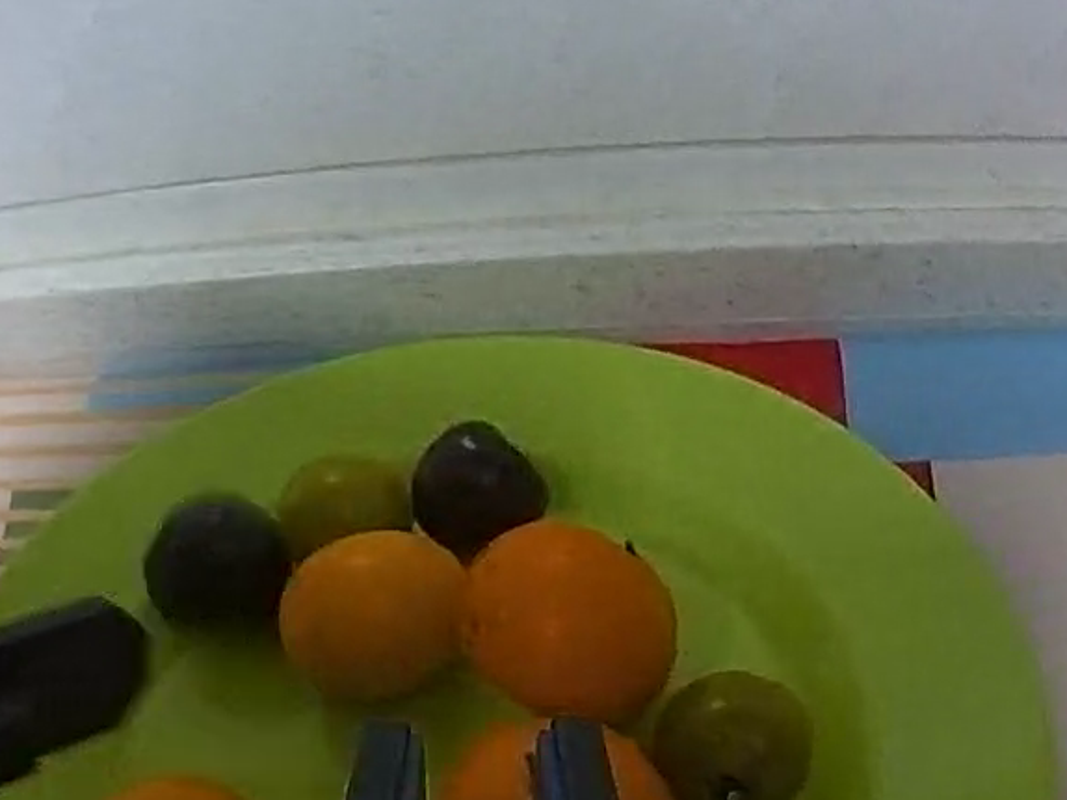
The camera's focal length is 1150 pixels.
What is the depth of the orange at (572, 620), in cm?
20.5
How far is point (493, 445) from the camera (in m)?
0.240
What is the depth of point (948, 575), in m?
0.209
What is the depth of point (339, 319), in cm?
28.1
